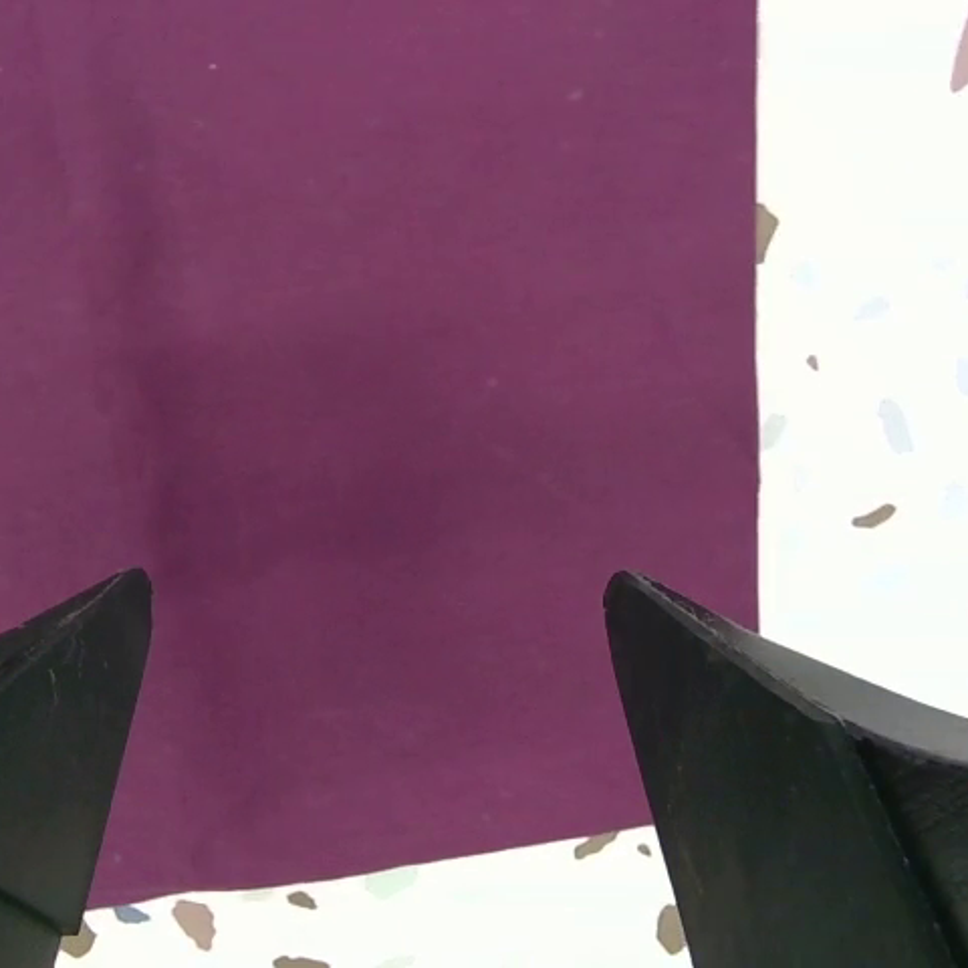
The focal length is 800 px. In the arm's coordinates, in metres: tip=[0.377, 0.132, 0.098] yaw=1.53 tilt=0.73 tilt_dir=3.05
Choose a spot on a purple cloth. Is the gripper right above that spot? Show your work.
Purple cloth: at (331, 313)
Going straight down, the gripper lands at: (366, 517)
Error right in the picture ≈ -0.009 m
Error up in the picture ≈ 0.057 m
Picture right, in the arm's axes = (cos(yaw), sin(yaw)) = (cos(1.53), sin(1.53)) = (0.041, 0.999)
Picture up, in the arm's axes = (-sin(yaw), cos(yaw)) = (-0.999, 0.041)
Move = error right × picture right + error up × picture up = -0.009 × (0.041, 0.999) + 0.057 × (-0.999, 0.041) = (-0.057, -0.007) m
New position = tip + move = (0.377, 0.132) + (-0.057, -0.007) = (0.320, 0.125) m
Length of the move = √((-0.057)² + (-0.007)²) = 0.057 m
Lined up (within 0.02 m)? 0.057 ≥ 0.02, so no
